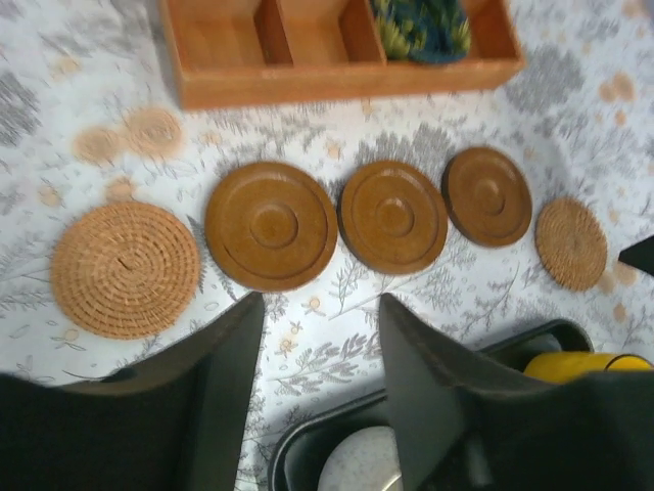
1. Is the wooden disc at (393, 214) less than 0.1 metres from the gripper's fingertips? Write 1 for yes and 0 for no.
0
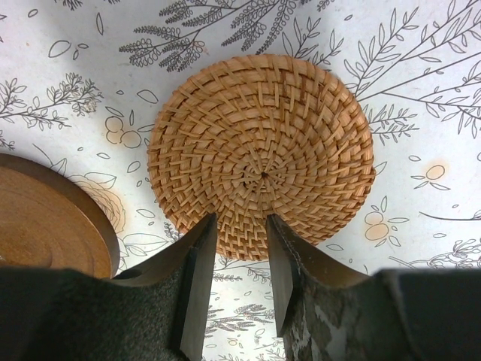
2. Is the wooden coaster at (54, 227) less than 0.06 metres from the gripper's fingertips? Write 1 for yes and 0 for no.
0
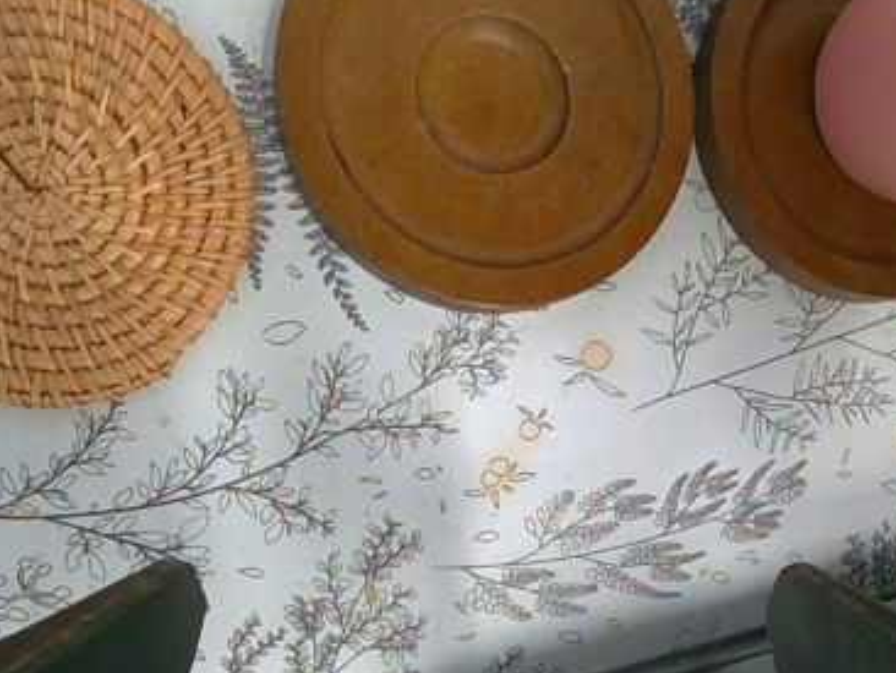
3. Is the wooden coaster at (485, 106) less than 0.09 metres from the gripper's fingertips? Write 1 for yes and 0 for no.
0
